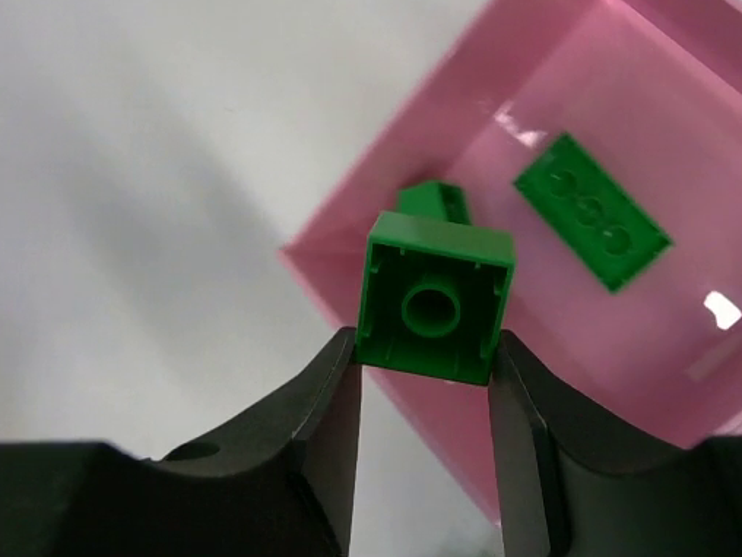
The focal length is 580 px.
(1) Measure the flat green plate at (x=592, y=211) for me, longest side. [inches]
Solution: close to 2.5 in
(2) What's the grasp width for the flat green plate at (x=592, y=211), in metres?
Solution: 0.031 m wide.
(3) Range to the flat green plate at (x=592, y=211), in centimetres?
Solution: It's about 23.6 cm away.
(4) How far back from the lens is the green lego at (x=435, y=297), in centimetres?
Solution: Roughly 14.0 cm from the viewpoint.
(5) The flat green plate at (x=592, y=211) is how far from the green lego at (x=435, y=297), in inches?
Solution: I'd say 4.7 in.
